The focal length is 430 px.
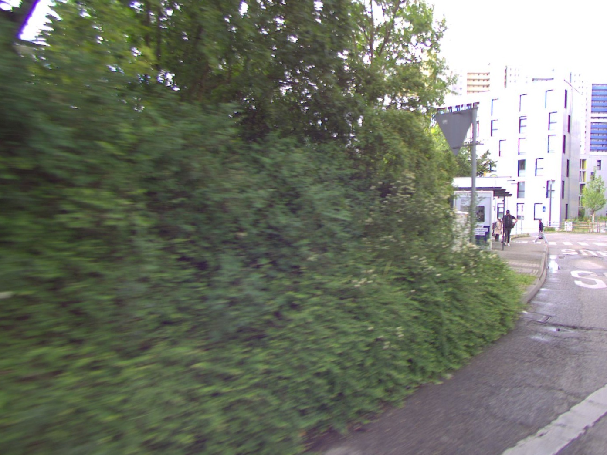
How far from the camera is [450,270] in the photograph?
5060mm

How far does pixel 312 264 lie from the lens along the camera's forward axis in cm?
417

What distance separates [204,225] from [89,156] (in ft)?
3.27

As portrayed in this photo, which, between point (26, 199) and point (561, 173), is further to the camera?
point (561, 173)

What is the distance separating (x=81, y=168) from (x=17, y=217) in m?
0.77

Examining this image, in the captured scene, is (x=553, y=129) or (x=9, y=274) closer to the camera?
(x=9, y=274)

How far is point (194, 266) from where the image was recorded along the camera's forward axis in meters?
3.46

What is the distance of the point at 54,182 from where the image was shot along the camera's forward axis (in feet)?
9.19

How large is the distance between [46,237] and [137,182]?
1.06 metres

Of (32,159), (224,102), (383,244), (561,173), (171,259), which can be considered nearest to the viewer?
(32,159)

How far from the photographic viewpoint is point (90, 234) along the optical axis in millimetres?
3044

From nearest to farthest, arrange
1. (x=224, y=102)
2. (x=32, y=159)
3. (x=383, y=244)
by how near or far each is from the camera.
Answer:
(x=32, y=159) < (x=224, y=102) < (x=383, y=244)

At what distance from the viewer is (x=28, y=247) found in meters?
2.60

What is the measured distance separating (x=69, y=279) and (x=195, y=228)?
128 centimetres

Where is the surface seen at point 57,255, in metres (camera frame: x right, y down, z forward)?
(-1.42, 0.15, 2.63)

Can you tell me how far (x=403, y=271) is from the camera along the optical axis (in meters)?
4.58

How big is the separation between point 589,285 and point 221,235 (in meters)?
9.06

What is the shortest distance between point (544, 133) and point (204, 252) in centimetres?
6001

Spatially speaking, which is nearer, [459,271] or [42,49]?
[42,49]

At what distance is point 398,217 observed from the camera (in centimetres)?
491

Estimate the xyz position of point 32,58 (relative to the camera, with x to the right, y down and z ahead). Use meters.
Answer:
(-1.43, -0.86, 2.39)

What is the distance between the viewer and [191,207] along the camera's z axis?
385 cm

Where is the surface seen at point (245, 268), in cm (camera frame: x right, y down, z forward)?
(-52, 36, 403)
